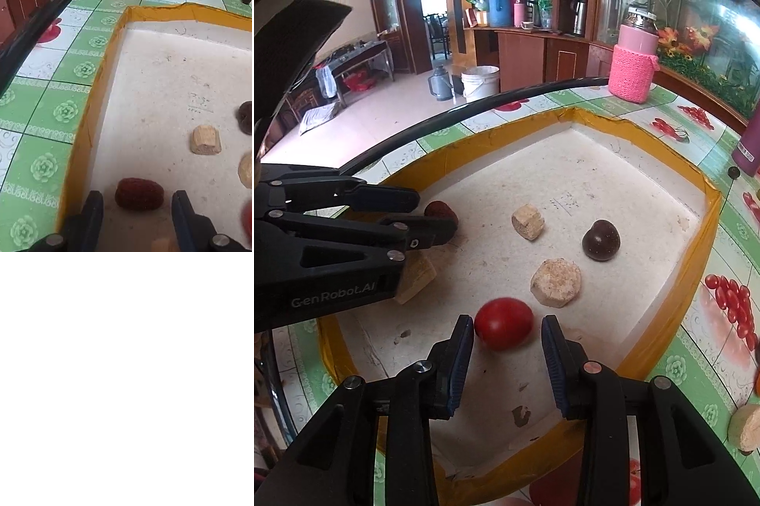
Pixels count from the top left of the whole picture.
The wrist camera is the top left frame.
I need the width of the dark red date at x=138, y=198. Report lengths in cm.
around 2.1 cm
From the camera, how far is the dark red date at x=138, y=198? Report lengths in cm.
around 12.8 cm
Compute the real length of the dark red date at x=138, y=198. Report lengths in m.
around 0.029 m
